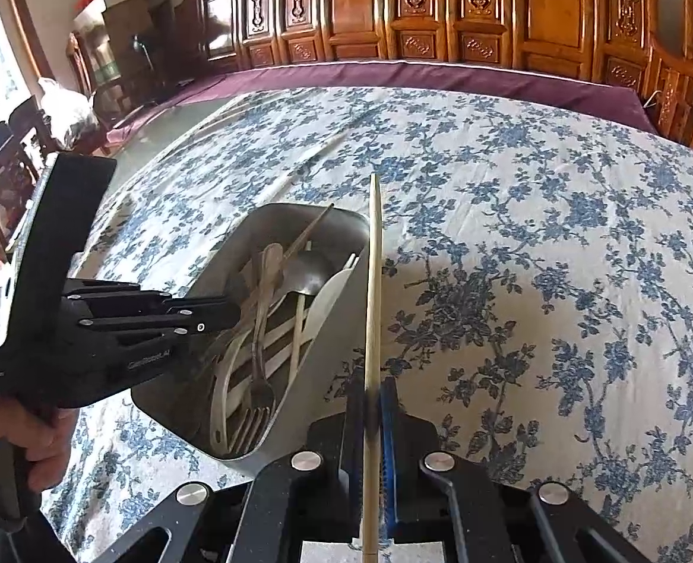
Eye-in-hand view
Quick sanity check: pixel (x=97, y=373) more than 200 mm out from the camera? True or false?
False.
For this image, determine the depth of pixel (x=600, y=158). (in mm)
377 mm.
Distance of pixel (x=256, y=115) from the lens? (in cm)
63 cm.
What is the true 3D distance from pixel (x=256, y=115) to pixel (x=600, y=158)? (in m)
0.58 m.
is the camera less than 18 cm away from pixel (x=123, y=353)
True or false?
True.
